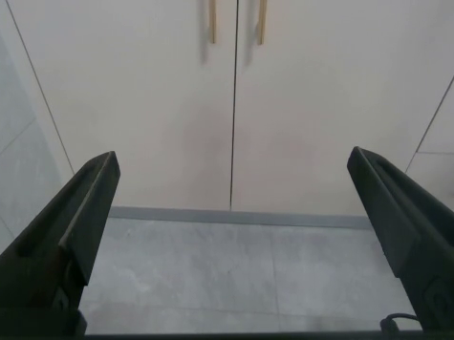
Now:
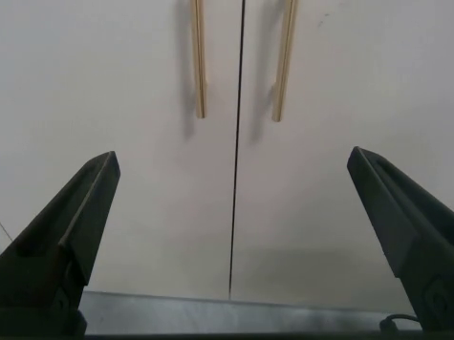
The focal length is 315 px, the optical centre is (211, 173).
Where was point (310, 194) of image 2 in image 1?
[284, 106]
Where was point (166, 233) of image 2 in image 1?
[185, 142]
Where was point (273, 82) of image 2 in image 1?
[257, 20]
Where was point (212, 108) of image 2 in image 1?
[220, 40]
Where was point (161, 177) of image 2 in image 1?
[185, 93]
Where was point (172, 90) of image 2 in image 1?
[196, 27]
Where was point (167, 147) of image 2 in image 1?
[190, 69]
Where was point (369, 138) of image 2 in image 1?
[318, 61]
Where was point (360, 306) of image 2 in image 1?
[329, 215]
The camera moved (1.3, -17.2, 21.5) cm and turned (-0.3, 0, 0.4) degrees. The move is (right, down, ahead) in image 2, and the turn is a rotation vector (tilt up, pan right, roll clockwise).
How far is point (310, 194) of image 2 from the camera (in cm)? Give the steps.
Match in image 1: (284, 106)
Lens distortion: small
Corrected for the turn = (284, 106) rotated by (0.3, 0, -0.4) degrees = (284, 104)
Parallax in y = 104 - 194 = -90 px
Pixels from centre = 104 - 173 = -69 px
Depth = (focal length * move down - pixels from centre * move ahead) / parallax = (315 * (-17.2) - (-69) * 21.5) / (-90) = (-5418 - (-1483.5)) / (-90) = -3934.5 / (-90) = 43.7 cm
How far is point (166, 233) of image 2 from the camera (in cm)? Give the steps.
Match in image 1: (185, 142)
Lens distortion: small
Corrected for the turn = (185, 142) rotated by (0.3, 0, -0.4) degrees = (185, 141)
Parallax in y = 141 - 233 = -92 px
Pixels from centre = 141 - 173 = -32 px
Depth = (focal length * move down - pixels from centre * move ahead) / parallax = (315 * (-17.2) - (-32) * 21.5) / (-92) = (-5418 - (-688)) / (-92) = -4730 / (-92) = 51.4 cm
